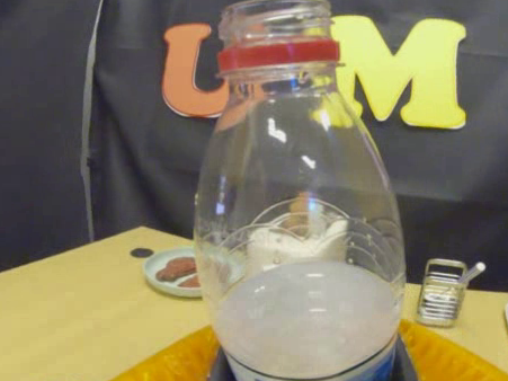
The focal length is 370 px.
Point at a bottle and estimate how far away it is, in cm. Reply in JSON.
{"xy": [296, 214], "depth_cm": 8.7}
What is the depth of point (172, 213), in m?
0.99
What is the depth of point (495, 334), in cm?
46.7
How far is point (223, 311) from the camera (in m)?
0.10
